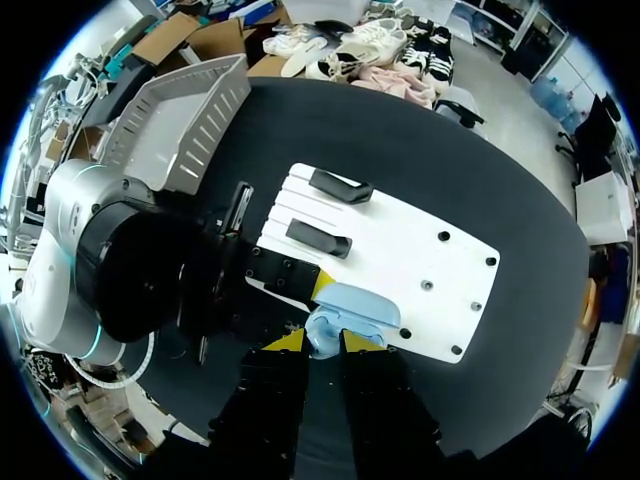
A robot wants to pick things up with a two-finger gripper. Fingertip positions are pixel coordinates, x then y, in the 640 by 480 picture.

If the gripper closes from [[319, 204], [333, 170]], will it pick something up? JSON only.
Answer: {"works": true}

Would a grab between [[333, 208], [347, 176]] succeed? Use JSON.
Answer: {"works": true}

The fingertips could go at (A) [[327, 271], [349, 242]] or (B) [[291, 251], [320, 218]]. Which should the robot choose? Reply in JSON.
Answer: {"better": "B", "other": "blocked"}

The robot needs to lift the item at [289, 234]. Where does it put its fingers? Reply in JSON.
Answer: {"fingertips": [[294, 263], [329, 211]]}

